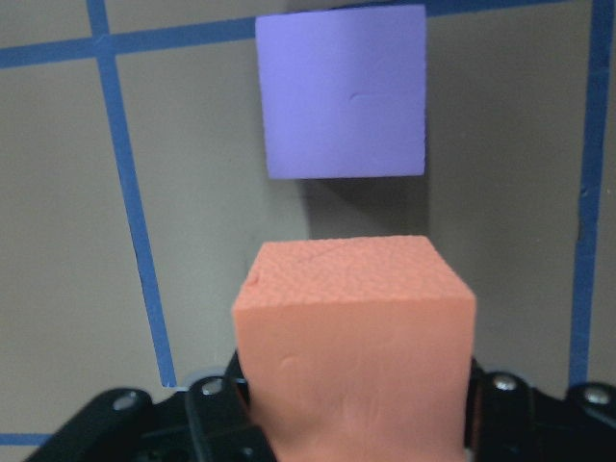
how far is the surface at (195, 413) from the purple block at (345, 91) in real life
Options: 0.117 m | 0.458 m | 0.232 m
0.117 m
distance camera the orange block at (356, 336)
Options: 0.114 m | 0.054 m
0.114 m
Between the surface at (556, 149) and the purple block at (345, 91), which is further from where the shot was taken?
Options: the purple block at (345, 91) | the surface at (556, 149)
the surface at (556, 149)
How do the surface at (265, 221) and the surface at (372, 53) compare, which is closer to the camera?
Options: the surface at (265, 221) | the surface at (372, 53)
the surface at (372, 53)
